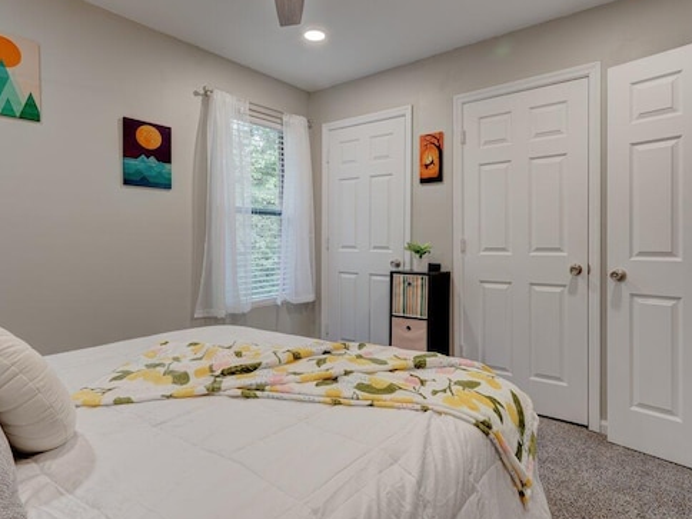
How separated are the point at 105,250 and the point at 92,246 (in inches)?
3.1

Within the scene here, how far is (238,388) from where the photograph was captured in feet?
4.45

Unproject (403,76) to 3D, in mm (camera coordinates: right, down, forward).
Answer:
(478, -1505, 3361)

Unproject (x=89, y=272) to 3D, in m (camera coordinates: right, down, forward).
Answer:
(-1.57, 0.08, 2.58)

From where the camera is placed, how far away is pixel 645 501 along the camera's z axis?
1861 millimetres

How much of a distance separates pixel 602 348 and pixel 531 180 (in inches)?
45.0

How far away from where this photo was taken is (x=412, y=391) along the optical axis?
1.32 meters

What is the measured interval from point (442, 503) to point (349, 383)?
520 millimetres

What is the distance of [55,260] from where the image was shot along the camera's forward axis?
2.44 metres

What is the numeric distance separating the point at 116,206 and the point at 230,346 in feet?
4.76

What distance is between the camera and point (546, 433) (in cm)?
253

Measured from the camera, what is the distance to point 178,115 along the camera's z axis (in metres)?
2.99

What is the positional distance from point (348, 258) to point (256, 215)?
2.94ft

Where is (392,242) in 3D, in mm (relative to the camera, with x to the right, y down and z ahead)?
(394, -147, 3482)

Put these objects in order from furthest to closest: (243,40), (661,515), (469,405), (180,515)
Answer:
(243,40) → (661,515) → (469,405) → (180,515)

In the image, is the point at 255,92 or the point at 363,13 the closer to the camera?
the point at 363,13

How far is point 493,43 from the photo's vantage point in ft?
9.49

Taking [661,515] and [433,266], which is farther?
[433,266]

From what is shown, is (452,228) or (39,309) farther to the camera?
(452,228)

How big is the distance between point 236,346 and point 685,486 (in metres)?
2.21

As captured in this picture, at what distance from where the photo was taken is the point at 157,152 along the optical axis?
288 cm

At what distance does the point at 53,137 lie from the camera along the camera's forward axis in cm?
242

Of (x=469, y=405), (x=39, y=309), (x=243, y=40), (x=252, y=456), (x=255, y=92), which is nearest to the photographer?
(x=252, y=456)
